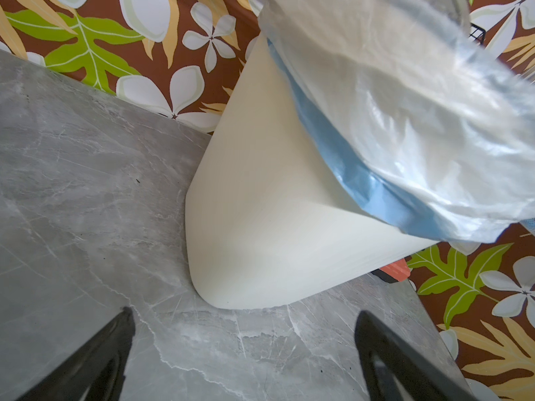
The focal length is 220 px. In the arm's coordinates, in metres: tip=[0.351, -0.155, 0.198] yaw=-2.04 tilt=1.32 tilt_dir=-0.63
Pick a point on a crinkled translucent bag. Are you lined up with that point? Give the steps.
Crinkled translucent bag: at (410, 121)
Where the gripper would land, going straight down: (135, 391)
Gap right in the picture ≈ 0.022 m
Gap up in the picture ≈ 0.048 m
Picture right, in the arm's axes = (cos(yaw), sin(yaw)) = (cos(-2.04), sin(-2.04)) = (-0.452, -0.892)
Picture up, in the arm's axes = (-sin(yaw), cos(yaw)) = (0.892, -0.452)
Move = gap right × picture right + gap up × picture up = 0.022 × (-0.452, -0.892) + 0.048 × (0.892, -0.452) = (0.033, -0.041) m
New position = tip + move = (0.351, -0.155) + (0.033, -0.041) = (0.384, -0.196) m
Length of the move = √(0.033² + (-0.041)²) = 0.053 m
Lined up (within 0.02 m)? 0.053 ≥ 0.02, so no
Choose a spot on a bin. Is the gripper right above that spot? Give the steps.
Bin: at (270, 208)
Where the gripper would land, going straight down: (135, 391)
Gap right in the picture ≈ 0.025 m
Gap up in the picture ≈ 0.080 m
Picture right, in the arm's axes = (cos(yaw), sin(yaw)) = (cos(-2.04), sin(-2.04)) = (-0.452, -0.892)
Picture up, in the arm's axes = (-sin(yaw), cos(yaw)) = (0.892, -0.452)
Move = gap right × picture right + gap up × picture up = 0.025 × (-0.452, -0.892) + 0.080 × (0.892, -0.452) = (0.060, -0.058) m
New position = tip + move = (0.351, -0.155) + (0.060, -0.058) = (0.411, -0.213) m
Length of the move = √(0.060² + (-0.058)²) = 0.083 m
Lined up (within 0.02 m)? 0.083 ≥ 0.02, so no
